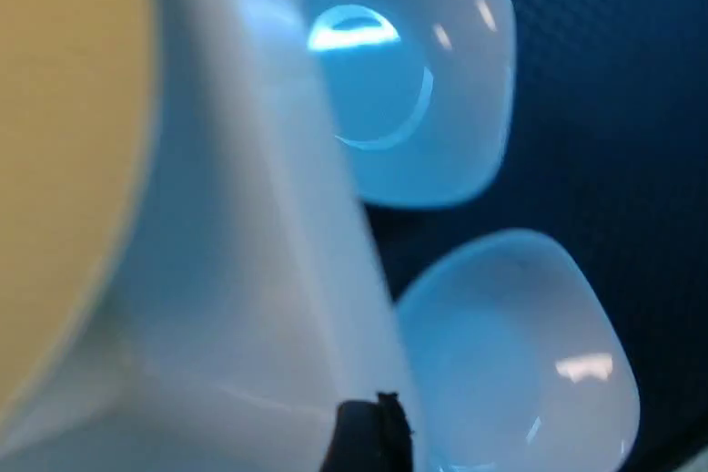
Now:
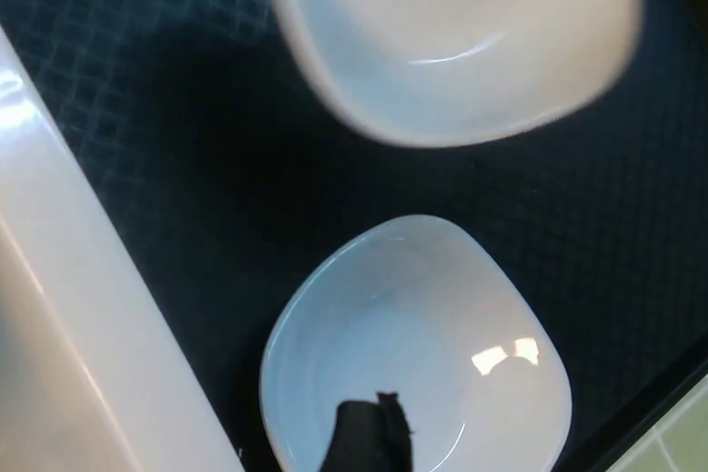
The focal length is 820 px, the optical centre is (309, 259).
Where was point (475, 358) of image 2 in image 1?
[559, 364]
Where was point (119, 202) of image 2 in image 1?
hidden
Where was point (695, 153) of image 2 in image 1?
out of view
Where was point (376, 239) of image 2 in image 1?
[491, 246]
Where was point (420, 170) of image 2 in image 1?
[529, 190]
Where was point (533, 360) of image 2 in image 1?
[610, 375]
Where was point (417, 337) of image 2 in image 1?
[509, 339]
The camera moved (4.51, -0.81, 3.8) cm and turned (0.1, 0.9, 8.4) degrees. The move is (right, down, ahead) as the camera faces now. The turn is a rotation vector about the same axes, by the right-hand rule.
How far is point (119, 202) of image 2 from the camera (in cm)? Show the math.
Match in image 1: hidden, so can't triangulate
Depth ≈ 29.8 cm
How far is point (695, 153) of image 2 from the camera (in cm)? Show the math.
Match in image 1: out of view, so can't triangulate
Depth ≈ 43.8 cm
